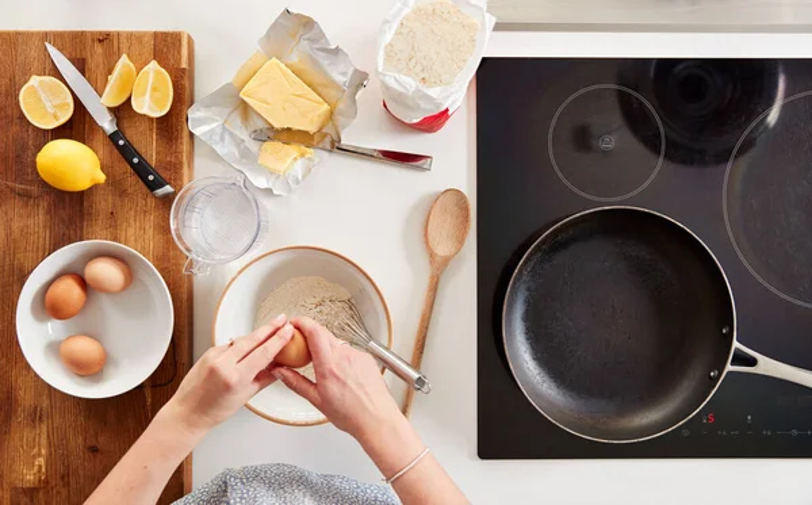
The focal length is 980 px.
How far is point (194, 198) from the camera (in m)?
1.181
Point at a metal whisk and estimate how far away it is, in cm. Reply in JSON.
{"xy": [366, 343], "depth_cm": 113.9}
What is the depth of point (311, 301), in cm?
118.2
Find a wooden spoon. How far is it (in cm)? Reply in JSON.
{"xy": [439, 257], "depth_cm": 119.1}
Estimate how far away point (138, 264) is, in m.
1.158
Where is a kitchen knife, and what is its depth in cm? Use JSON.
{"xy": [348, 149], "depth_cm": 119.5}
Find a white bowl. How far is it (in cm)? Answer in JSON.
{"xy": [269, 280], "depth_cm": 118.5}
